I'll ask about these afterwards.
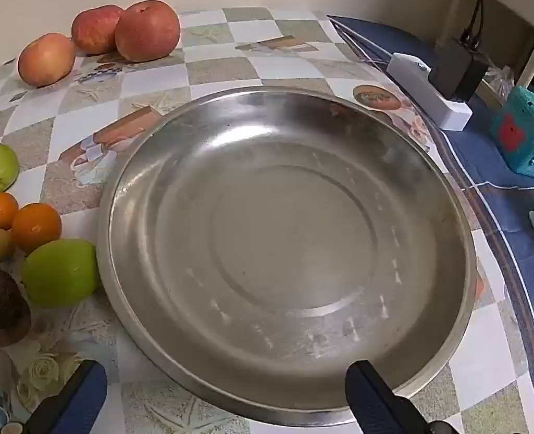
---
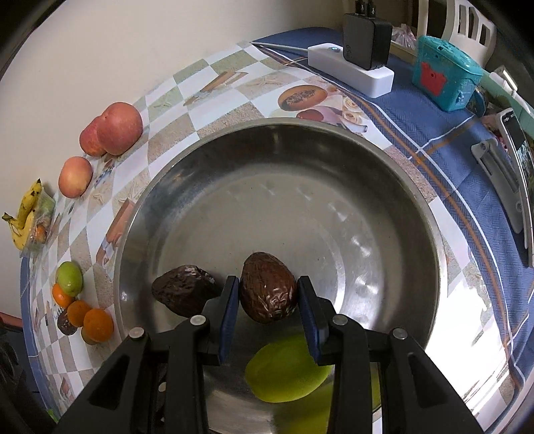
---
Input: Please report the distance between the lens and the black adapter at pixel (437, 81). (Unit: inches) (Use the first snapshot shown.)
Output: 11.8
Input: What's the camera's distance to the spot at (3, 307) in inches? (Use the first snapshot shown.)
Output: 5.3
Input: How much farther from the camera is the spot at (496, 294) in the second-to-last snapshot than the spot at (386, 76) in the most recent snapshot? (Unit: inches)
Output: 1.9
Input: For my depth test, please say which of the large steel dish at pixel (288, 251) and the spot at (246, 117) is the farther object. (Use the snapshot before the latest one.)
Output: spot at (246, 117)
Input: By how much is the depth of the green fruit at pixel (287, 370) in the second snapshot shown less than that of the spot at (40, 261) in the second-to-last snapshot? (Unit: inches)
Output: 2.2
